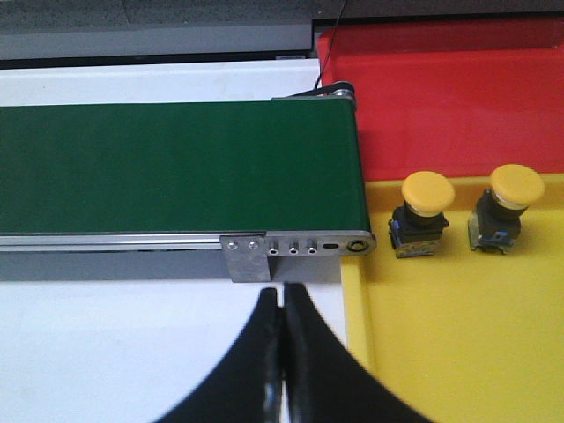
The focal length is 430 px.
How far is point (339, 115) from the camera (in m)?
0.387
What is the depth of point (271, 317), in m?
0.093
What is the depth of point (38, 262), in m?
0.391
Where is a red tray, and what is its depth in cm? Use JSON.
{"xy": [461, 97], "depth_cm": 50.3}
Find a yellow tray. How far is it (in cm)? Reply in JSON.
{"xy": [456, 326], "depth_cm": 33.5}
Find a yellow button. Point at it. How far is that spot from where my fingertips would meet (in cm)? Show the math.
Where the fingertips would meet: at (290, 320), depth: about 11.7 cm
Yellow button: at (427, 191), depth: about 32.1 cm
Ahead = object depth - fingertip depth = 32.1 - 11.7 = 20.4 cm
Right of the fingertips: about 10.7 cm
Down from the fingertips: about -3.9 cm
Total distance = sqrt(ahead^2 + right^2 + down^2) = sqrt(20.4^2 + 10.7^2 + (-3.9)^2) = 23.4 cm
